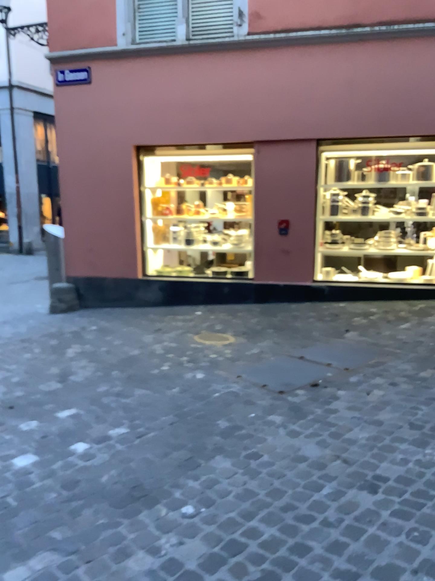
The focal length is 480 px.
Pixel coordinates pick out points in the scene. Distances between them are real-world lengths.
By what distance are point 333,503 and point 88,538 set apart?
1.00 m

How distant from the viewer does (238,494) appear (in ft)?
7.03

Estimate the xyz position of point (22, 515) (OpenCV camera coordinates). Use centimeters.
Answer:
(-85, 101, 212)

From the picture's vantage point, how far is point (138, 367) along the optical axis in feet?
13.6

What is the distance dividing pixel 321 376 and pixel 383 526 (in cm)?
183

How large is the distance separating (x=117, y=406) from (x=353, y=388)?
1.63 meters

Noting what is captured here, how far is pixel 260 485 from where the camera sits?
7.22ft

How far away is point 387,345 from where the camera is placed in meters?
4.37

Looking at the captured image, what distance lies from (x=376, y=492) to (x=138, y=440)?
1.34m

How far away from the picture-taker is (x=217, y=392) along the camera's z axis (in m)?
3.46

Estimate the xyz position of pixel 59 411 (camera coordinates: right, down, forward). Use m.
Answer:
(-1.08, 0.87, 3.31)

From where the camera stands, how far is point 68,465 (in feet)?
8.32

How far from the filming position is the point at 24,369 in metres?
4.28

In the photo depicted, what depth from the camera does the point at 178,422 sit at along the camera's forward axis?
299cm

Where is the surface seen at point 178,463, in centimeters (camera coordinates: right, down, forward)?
(-19, 91, 247)

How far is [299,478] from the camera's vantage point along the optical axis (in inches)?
87.7
